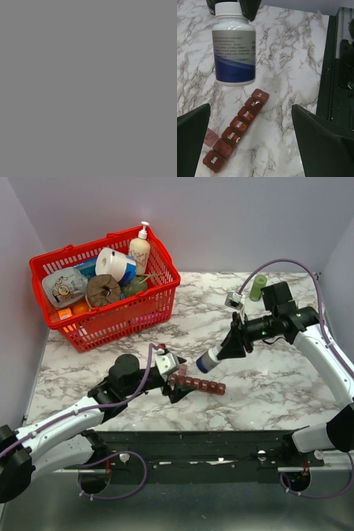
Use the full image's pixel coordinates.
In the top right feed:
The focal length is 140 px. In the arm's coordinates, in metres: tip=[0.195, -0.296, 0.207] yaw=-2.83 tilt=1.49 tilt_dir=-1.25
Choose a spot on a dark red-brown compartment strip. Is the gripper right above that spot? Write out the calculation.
Dark red-brown compartment strip: pixel (237, 129)
Where the gripper would land: (258, 151)
Error right in the picture ≈ -0.042 m
Error up in the picture ≈ 0.039 m
Picture right, in the arm's axes = (cos(yaw), sin(yaw)) = (cos(-2.83), sin(-2.83)) = (-0.952, -0.307)
Picture up, in the arm's axes = (-sin(yaw), cos(yaw)) = (0.307, -0.952)
Move = error right × picture right + error up × picture up = -0.042 × (-0.952, -0.307) + 0.039 × (0.307, -0.952) = (0.052, -0.024) m
Goal = tip + move = (0.195, -0.296) + (0.052, -0.024) = (0.247, -0.320) m
Distance to move = √(0.052² + (-0.024)²) = 0.057 m
Lined up (within 0.02 m)? 0.057 ≥ 0.02, so no
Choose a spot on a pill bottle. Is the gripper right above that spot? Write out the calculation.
Pill bottle: pixel (234, 51)
Where the gripper would land: (258, 151)
Error right in the picture ≈ -0.016 m
Error up in the picture ≈ 0.049 m
Picture right, in the arm's axes = (cos(yaw), sin(yaw)) = (cos(-2.83), sin(-2.83)) = (-0.952, -0.307)
Picture up, in the arm's axes = (-sin(yaw), cos(yaw)) = (0.307, -0.952)
Move = error right × picture right + error up × picture up = -0.016 × (-0.952, -0.307) + 0.049 × (0.307, -0.952) = (0.030, -0.042) m
Goal = tip + move = (0.195, -0.296) + (0.030, -0.042) = (0.225, -0.338) m
Distance to move = √(0.030² + (-0.042)²) = 0.052 m
Lined up (within 0.02 m)? 0.052 ≥ 0.02, so no
